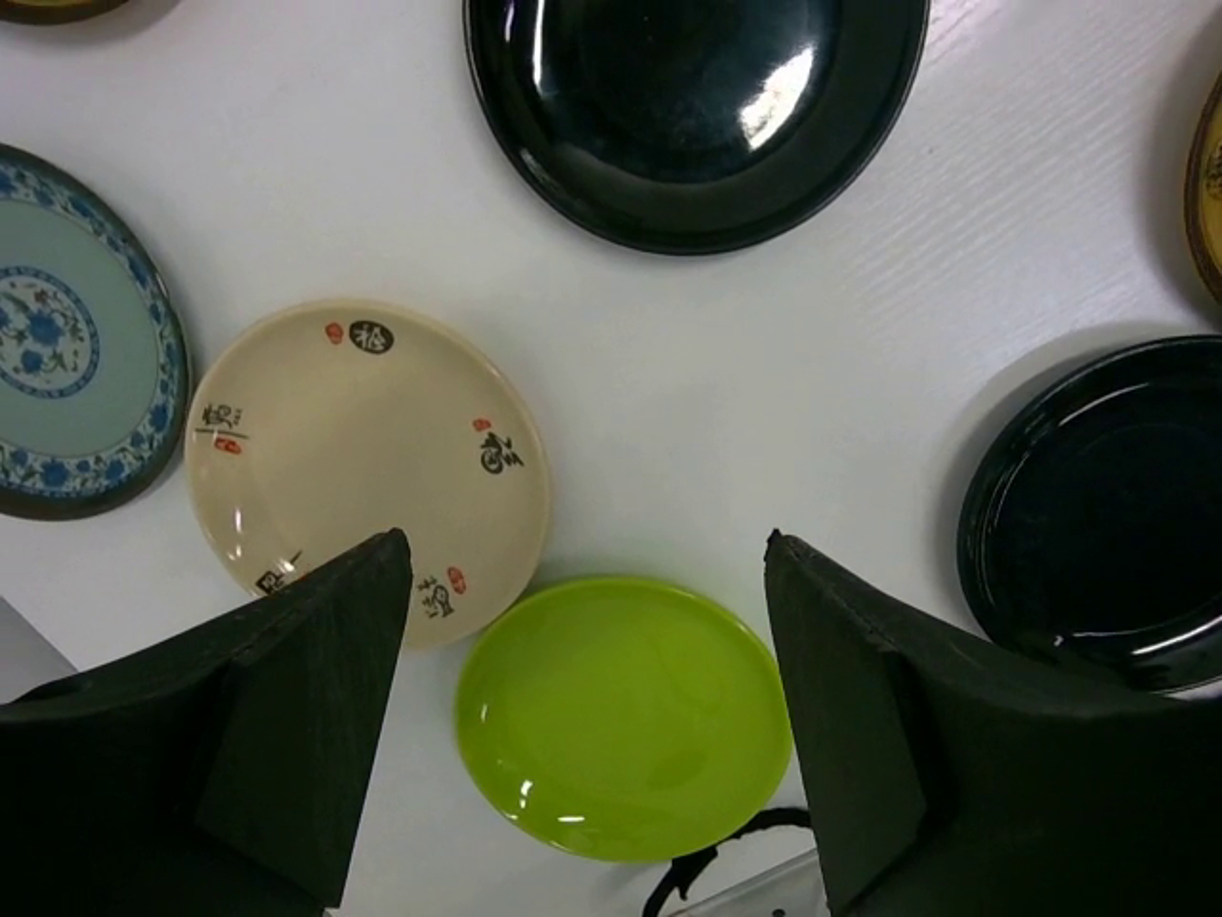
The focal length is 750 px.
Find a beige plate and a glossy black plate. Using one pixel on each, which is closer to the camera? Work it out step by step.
Beige plate: at (350, 421), depth: about 30.9 cm
Glossy black plate: at (680, 125), depth: about 26.2 cm
Compare the depths: 26.2 < 30.9
Closer: glossy black plate
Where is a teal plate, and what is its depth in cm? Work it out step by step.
Location: (96, 367)
Edge pixels: (95, 197), (95, 512)
Span in the image = 512 - 197 = 315 px
True span: about 13.0 cm
Distance = focal length * true span / span in the image = 750 * 13.0 / 315 = 31.0 cm
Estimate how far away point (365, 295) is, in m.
0.295
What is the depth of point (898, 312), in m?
0.283
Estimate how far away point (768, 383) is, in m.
0.295
